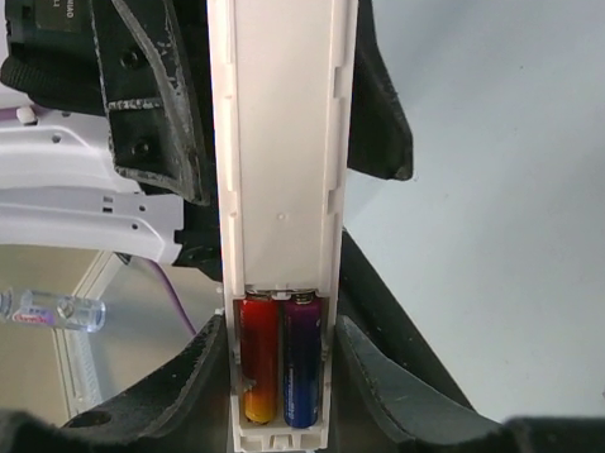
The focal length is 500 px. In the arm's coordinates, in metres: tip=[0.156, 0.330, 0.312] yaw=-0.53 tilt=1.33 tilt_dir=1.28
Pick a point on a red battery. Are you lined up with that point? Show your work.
Red battery: pixel (257, 309)
Spot straight below the gripper: (282, 323)
Offset right in the image ≈ 0.009 m (measured parallel to the ground, though from here the point appears left of the landing spot)
Offset up in the image ≈ -0.001 m
Image right, in the arm's axes = (cos(yaw), sin(yaw)) = (cos(-0.53), sin(-0.53)) = (0.863, -0.506)
Image up, in the arm's axes = (-sin(yaw), cos(yaw)) = (0.506, 0.863)
Move = offset right × image right + offset up × image up = 0.009 × (0.863, -0.506) + (-0.001) × (0.506, 0.863) = (0.007, -0.005) m
New position = tip + move = (0.156, 0.330) + (0.007, -0.005) = (0.163, 0.325) m
Distance to move = √(0.007² + (-0.005)²) = 0.009 m
Lined up (within 0.02 m)? 0.009 < 0.02, so yes
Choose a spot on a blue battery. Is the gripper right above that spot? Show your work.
Blue battery: pixel (301, 309)
Spot straight below the gripper: (282, 323)
Offset right in the image ≈ 0.018 m
Offset up in the image ≈ -0.001 m
Image right, in the arm's axes = (cos(yaw), sin(yaw)) = (cos(-0.53), sin(-0.53)) = (0.863, -0.506)
Image up, in the arm's axes = (-sin(yaw), cos(yaw)) = (0.506, 0.863)
Move = offset right × image right + offset up × image up = 0.018 × (0.863, -0.506) + (-0.001) × (0.506, 0.863) = (0.015, -0.010) m
New position = tip + move = (0.156, 0.330) + (0.015, -0.010) = (0.171, 0.320) m
Distance to move = √(0.015² + (-0.010)²) = 0.018 m
Lined up (within 0.02 m)? 0.018 < 0.02, so yes
